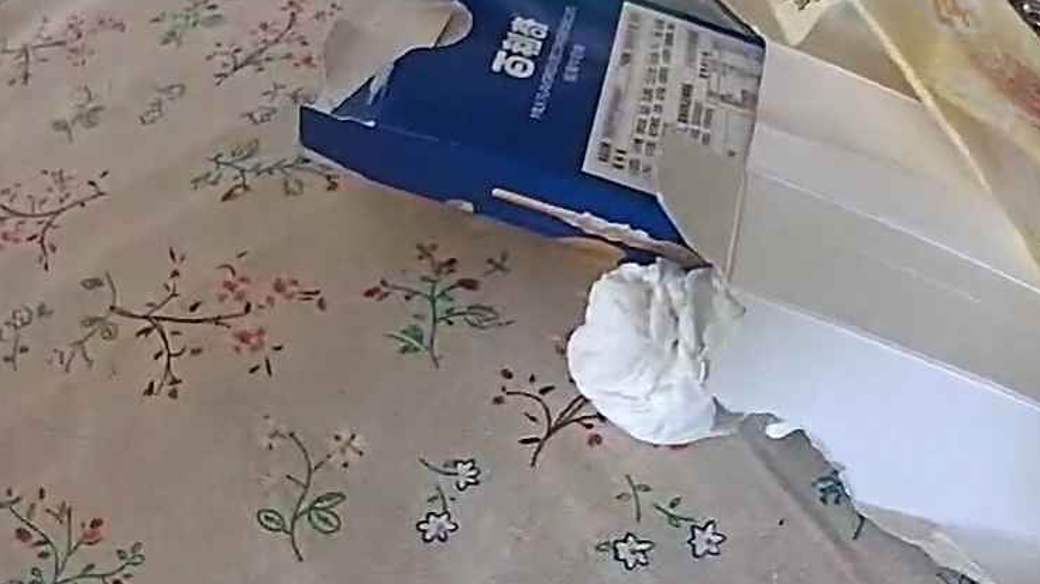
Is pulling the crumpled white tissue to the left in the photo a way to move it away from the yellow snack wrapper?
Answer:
yes
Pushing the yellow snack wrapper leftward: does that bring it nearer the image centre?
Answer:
yes
